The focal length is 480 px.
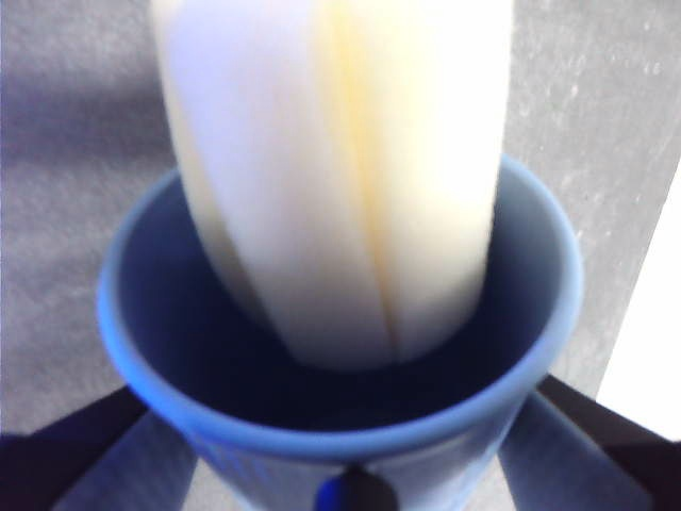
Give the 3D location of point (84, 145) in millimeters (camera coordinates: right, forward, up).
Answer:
(-74, 135, 30)

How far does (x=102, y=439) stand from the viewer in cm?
7.2

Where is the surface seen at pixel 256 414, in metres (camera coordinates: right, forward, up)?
(-0.026, 0.134, -0.045)

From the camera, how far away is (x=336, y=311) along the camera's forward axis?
0.09m

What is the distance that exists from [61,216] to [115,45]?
0.05 metres

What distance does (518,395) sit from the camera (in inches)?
2.46

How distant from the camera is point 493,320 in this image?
105 mm

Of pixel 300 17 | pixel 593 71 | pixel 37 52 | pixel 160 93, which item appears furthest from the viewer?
pixel 593 71

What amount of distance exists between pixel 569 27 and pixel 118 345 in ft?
1.09

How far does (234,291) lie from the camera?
3.75 inches

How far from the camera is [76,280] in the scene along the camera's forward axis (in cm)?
14.7

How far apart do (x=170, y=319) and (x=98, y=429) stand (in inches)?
0.98

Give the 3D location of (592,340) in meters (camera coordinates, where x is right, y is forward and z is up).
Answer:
(0.319, 0.633, -0.113)

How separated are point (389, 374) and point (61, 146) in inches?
4.32

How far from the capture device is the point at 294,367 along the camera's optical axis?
0.444ft

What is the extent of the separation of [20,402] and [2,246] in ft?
0.17

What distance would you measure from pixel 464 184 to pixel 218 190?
41mm

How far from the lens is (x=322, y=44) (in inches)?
2.48

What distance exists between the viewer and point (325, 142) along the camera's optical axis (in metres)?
0.07

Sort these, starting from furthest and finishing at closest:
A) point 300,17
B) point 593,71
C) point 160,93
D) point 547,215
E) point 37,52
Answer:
point 593,71 > point 160,93 > point 37,52 > point 547,215 > point 300,17

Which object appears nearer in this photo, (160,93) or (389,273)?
(389,273)

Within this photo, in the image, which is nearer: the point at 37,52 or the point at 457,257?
the point at 457,257
